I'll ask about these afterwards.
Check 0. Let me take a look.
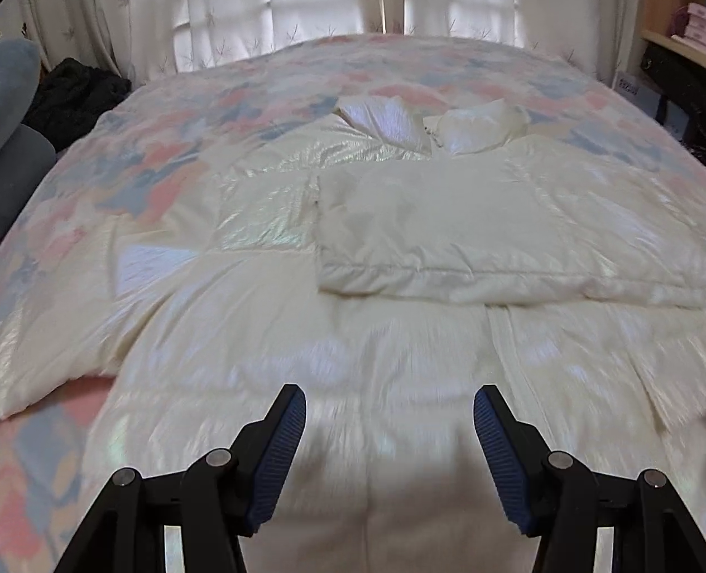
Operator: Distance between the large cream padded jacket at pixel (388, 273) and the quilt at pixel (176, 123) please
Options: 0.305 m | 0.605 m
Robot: 0.605 m
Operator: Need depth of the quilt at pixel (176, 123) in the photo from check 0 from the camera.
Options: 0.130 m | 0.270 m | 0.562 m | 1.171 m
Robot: 0.562 m
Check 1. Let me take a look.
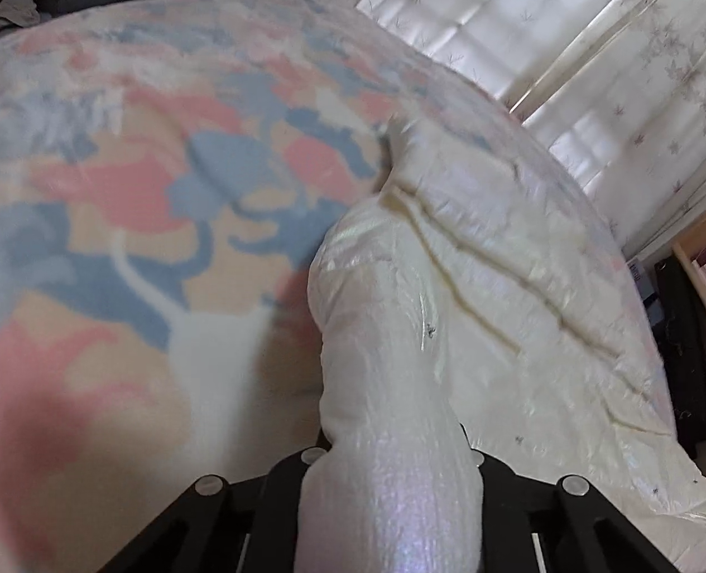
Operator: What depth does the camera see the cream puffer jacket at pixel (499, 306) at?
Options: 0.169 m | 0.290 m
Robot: 0.290 m
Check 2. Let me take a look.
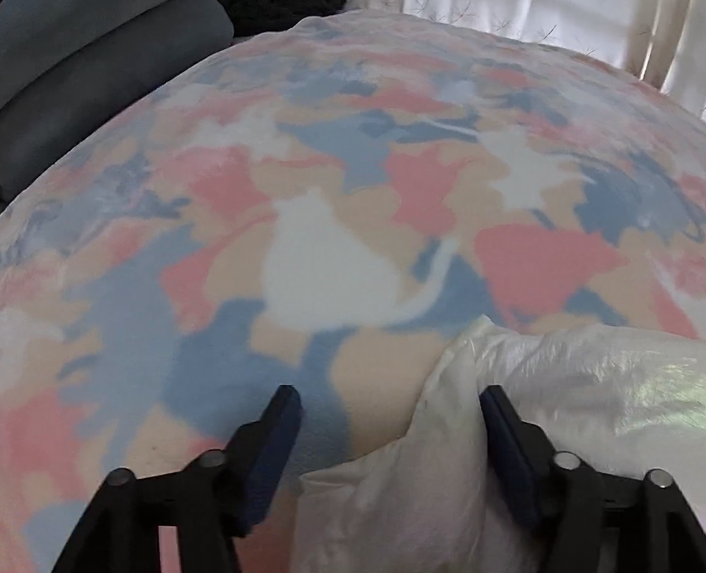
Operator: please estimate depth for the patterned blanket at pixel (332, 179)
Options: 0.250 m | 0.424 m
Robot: 0.250 m
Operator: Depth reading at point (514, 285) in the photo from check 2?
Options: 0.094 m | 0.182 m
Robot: 0.182 m
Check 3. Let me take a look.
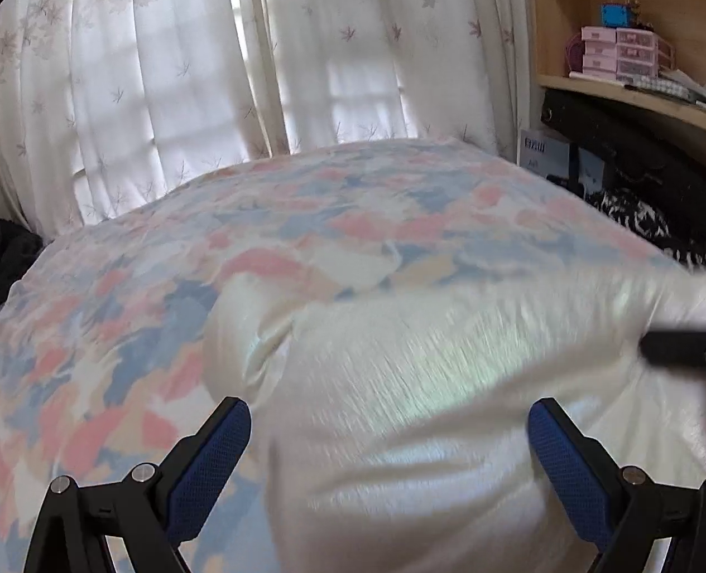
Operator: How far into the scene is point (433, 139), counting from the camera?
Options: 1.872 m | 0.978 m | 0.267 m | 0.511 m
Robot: 0.978 m
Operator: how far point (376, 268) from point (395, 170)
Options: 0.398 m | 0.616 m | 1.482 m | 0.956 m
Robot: 0.398 m
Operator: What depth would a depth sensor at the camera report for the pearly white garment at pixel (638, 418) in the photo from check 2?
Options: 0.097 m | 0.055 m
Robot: 0.097 m
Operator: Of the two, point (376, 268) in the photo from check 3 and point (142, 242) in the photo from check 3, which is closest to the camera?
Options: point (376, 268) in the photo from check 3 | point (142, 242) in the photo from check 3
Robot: point (376, 268) in the photo from check 3
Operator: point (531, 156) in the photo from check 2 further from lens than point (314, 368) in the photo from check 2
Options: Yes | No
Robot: Yes
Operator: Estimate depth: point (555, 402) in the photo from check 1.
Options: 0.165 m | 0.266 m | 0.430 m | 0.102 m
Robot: 0.266 m
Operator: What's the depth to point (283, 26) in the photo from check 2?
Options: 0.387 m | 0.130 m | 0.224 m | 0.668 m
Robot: 0.668 m
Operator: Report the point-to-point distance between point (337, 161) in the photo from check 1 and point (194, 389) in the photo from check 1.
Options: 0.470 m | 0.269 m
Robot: 0.269 m
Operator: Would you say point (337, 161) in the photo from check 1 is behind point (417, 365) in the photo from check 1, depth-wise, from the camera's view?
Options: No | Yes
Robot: Yes
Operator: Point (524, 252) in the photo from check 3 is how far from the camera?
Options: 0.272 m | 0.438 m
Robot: 0.438 m
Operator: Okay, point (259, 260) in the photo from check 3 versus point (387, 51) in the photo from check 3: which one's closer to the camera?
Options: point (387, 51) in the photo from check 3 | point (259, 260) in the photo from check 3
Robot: point (259, 260) in the photo from check 3
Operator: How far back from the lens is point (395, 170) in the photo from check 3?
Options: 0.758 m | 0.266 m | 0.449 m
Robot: 0.758 m
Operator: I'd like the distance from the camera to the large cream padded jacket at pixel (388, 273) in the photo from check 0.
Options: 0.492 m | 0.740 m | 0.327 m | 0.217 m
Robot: 0.217 m
